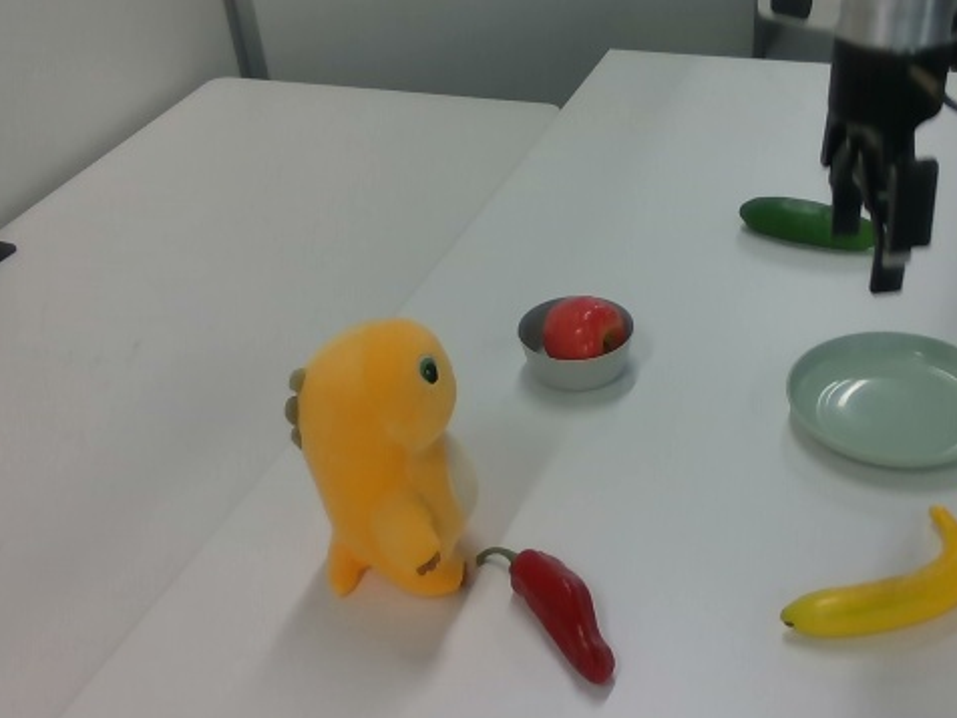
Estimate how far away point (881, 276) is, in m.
0.842
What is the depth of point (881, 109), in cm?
79.4
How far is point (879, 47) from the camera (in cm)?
77.9
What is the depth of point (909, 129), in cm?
80.1
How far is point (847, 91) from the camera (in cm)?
80.2
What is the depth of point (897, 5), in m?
0.749
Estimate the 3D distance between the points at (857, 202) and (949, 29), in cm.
17.6
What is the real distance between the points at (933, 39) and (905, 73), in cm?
3.2
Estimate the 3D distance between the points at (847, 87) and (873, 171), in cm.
6.2
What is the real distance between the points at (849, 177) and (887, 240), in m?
0.115
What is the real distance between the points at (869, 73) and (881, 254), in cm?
12.4
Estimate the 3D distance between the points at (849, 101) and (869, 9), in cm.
6.5
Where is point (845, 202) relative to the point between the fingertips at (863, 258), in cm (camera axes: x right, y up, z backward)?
-0.8, 4.4, -2.2
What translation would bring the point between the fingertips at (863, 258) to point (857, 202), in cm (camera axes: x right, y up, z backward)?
0.2, 4.4, -2.3
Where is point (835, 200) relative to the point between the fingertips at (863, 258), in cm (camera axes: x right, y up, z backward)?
-1.6, 4.6, -2.0
